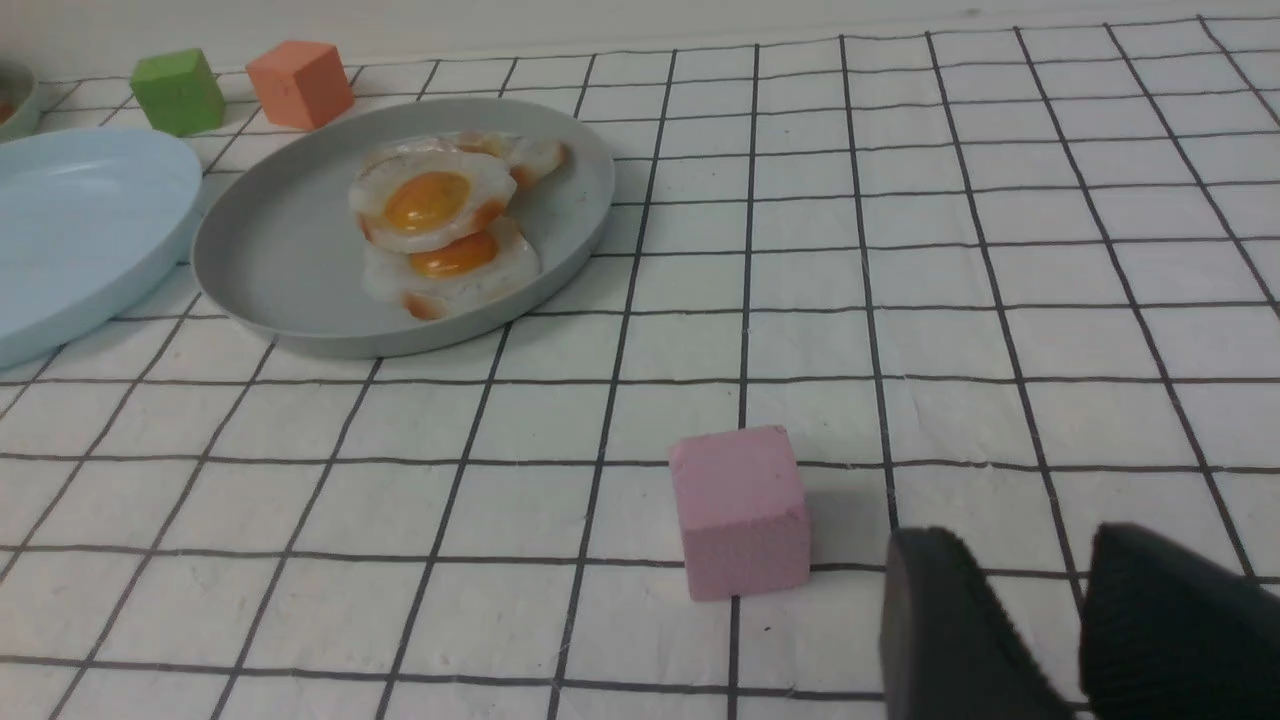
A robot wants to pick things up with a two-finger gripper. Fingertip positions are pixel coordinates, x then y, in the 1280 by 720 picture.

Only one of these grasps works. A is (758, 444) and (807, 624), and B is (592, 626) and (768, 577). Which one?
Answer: A

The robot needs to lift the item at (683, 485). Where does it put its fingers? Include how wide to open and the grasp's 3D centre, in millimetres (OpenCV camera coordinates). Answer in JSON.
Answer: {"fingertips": [[644, 546], [834, 519]], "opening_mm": 58, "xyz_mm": [24, 47, 272]}

